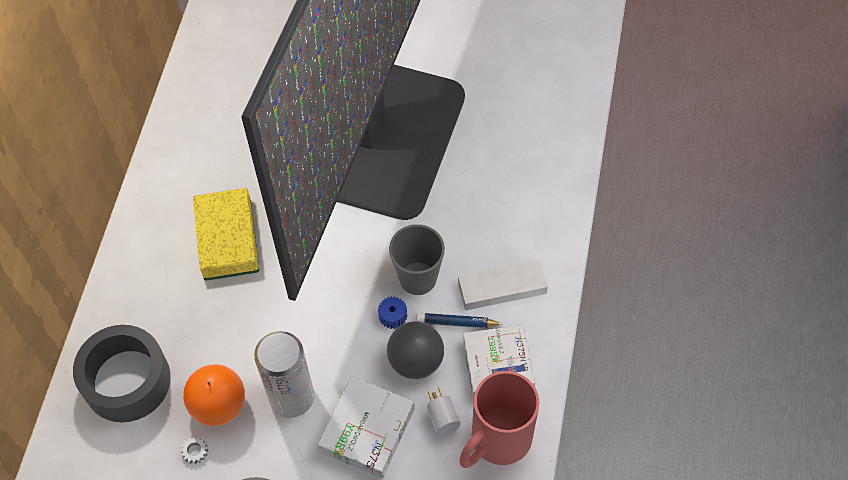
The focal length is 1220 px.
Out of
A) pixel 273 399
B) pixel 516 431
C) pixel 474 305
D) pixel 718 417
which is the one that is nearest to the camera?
pixel 516 431

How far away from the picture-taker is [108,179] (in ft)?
6.64

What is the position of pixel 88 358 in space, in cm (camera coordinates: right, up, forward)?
(-38.6, -13.6, 140.6)

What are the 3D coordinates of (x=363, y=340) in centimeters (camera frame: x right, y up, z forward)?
(-7.2, -12.0, 145.8)

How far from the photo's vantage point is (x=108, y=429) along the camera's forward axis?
4.627 ft

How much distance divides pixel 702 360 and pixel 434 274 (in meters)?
0.85

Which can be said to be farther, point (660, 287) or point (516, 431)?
point (660, 287)

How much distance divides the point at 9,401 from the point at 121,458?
466 mm

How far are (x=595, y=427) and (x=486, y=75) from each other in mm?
725

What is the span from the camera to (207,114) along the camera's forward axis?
1.61 meters

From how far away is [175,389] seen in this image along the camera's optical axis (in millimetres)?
1432

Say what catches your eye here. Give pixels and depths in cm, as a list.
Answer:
- block [502, 285]: 146.9 cm
- monitor [332, 117]: 130.7 cm

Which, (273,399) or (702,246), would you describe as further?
(702,246)

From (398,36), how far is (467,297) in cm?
33.2

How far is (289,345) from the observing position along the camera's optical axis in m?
1.31

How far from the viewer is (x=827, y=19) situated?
8.124 feet

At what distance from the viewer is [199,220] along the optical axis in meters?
1.50

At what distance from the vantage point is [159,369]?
54.83 inches
